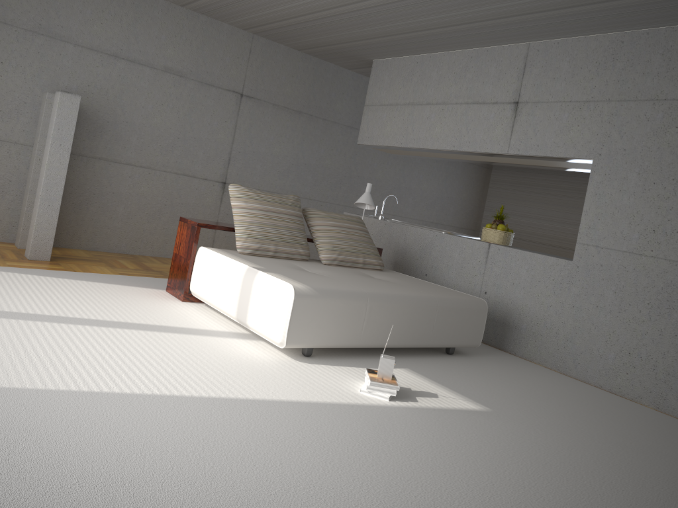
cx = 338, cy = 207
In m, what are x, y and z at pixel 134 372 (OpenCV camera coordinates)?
(-1.13, 0.91, 3.23)

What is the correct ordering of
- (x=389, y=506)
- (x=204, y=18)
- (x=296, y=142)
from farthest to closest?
(x=296, y=142)
(x=204, y=18)
(x=389, y=506)

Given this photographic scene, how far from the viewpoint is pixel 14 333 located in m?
3.49

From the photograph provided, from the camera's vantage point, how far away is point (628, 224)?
16.4ft

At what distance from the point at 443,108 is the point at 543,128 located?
140 centimetres

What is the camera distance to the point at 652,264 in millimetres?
4810

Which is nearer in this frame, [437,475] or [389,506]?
[389,506]

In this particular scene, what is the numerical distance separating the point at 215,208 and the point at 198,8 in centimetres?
256

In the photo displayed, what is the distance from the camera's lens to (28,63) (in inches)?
250

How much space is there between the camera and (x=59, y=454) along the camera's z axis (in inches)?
86.8

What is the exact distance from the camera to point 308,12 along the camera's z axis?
6.53 meters

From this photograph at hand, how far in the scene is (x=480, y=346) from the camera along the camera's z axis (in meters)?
5.76

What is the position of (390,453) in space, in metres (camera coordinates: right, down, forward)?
(0.25, 1.18, 2.81)

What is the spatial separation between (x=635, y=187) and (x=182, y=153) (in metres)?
5.22

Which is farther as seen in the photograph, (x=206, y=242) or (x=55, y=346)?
(x=206, y=242)

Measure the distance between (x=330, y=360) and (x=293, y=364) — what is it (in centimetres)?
37

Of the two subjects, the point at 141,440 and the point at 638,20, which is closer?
the point at 141,440

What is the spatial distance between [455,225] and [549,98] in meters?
5.25

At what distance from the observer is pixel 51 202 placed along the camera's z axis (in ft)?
18.9

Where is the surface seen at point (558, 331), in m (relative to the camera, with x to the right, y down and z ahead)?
(2.01, 1.14, 5.37)

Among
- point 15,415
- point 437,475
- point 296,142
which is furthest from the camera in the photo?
point 296,142

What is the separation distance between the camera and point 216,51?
25.0ft

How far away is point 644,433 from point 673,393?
83 cm
